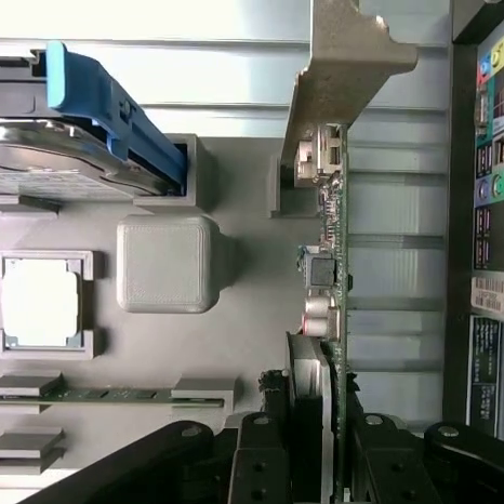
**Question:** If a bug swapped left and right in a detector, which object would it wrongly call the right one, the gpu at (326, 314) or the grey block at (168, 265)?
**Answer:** the grey block

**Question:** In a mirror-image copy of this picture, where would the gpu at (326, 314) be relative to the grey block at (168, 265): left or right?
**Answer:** left

